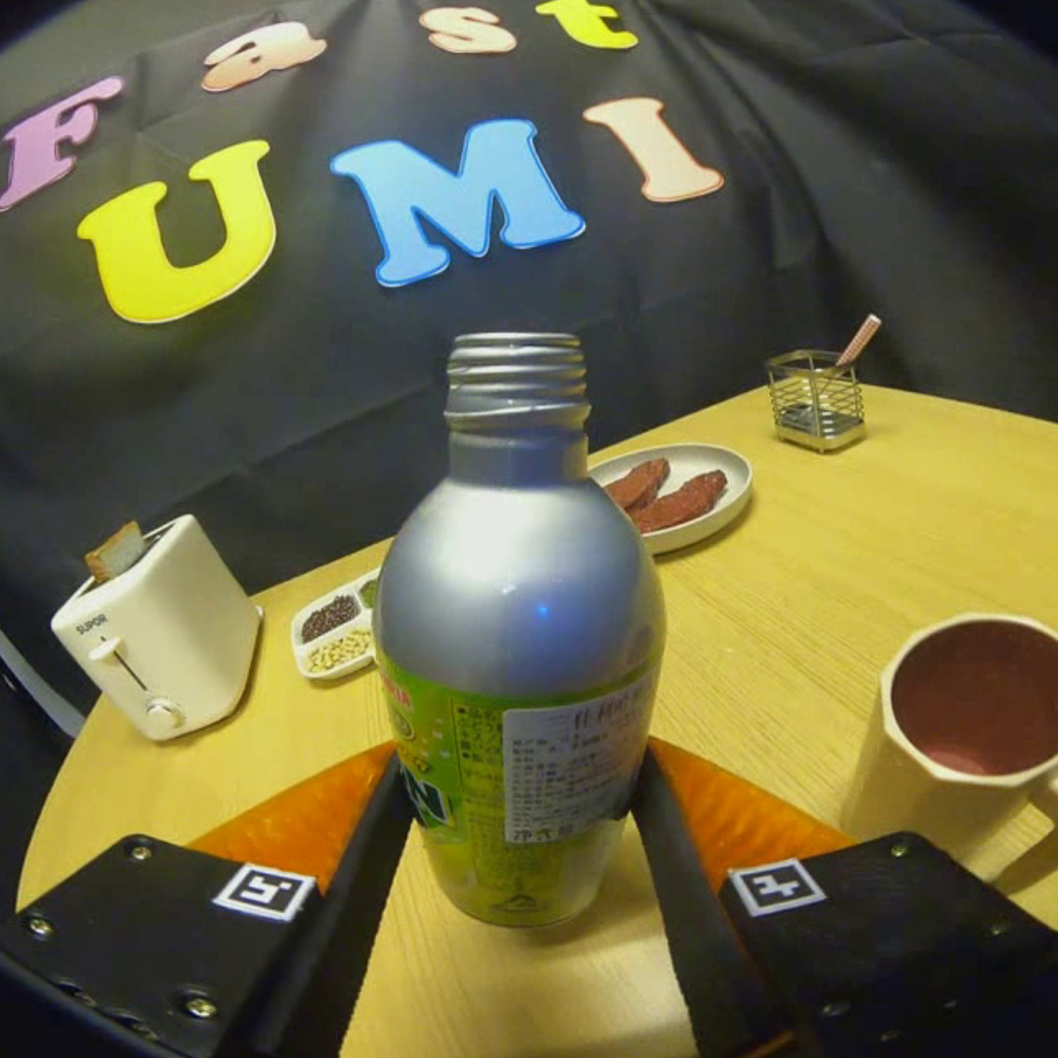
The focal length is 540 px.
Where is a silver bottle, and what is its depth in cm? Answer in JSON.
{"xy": [516, 582], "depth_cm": 8.8}
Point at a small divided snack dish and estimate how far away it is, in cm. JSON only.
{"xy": [333, 628], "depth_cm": 47.5}
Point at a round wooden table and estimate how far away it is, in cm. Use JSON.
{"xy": [903, 534], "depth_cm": 33.2}
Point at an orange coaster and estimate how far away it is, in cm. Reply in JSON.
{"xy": [753, 826], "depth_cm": 8.9}
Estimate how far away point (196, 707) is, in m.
0.372
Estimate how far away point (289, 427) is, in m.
0.644
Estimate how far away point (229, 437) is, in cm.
62.0
